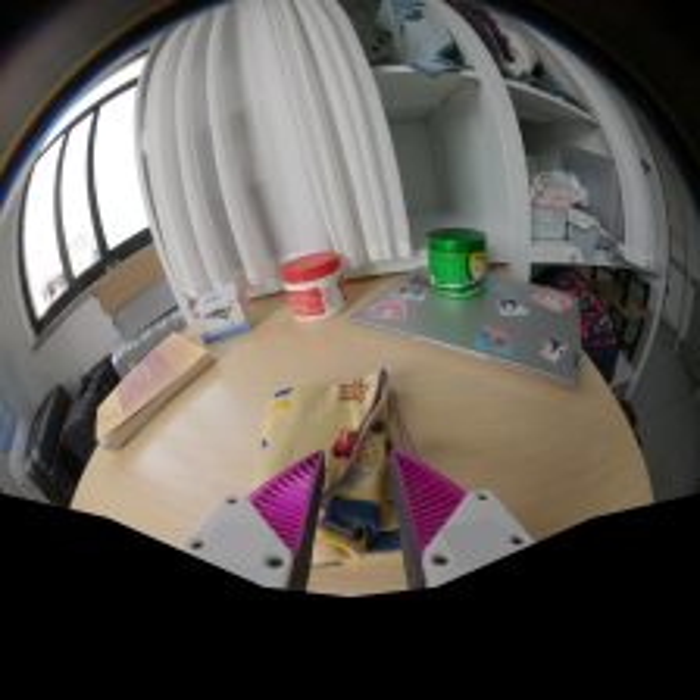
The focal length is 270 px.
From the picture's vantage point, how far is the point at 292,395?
0.263 meters

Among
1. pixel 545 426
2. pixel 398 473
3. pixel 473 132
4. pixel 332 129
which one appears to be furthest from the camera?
pixel 473 132

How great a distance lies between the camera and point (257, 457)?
0.232m

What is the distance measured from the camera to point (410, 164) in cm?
88.3

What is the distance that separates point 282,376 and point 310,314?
0.129 m

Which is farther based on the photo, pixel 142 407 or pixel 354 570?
pixel 142 407

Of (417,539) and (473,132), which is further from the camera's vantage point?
(473,132)

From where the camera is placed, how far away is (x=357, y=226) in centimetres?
43.2

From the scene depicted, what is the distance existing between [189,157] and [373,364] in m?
0.497

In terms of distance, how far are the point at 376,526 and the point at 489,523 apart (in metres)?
0.093

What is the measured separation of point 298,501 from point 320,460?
0.037 m

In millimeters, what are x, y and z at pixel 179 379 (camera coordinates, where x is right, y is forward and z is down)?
(-254, 348, 45)

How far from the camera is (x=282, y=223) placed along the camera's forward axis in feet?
1.536

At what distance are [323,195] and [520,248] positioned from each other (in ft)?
1.297

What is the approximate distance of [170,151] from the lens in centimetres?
31.7

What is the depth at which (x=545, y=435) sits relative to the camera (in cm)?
18.4

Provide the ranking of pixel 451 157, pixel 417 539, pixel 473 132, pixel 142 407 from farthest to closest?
pixel 451 157
pixel 473 132
pixel 142 407
pixel 417 539

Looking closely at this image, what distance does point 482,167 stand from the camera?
0.482 m

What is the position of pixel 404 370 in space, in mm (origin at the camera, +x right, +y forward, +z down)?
(60, 297, 23)

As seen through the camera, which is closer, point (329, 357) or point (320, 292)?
point (329, 357)

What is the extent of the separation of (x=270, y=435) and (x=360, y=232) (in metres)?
0.360

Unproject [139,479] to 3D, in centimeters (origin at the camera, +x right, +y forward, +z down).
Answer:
(-25.3, 21.9, 15.6)

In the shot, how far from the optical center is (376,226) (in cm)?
42.6
